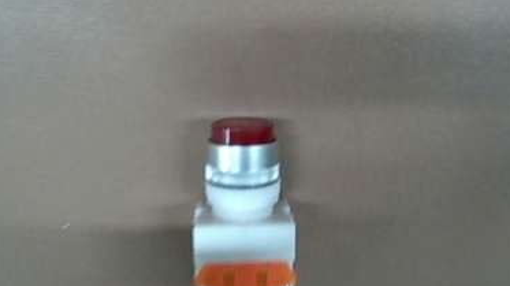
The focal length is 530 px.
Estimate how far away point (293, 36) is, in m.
0.21
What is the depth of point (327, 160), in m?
0.22
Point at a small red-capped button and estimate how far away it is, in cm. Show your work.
Pixel: (230, 130)
Edges: (212, 132), (274, 132)
Span in the image = 274 - 212 = 62 px
Physical span ≈ 2.3 cm
Depth = focal length × physical span / span in the image = 530 × 2.3 / 62 = 19.7 cm
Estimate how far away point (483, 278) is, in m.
0.23
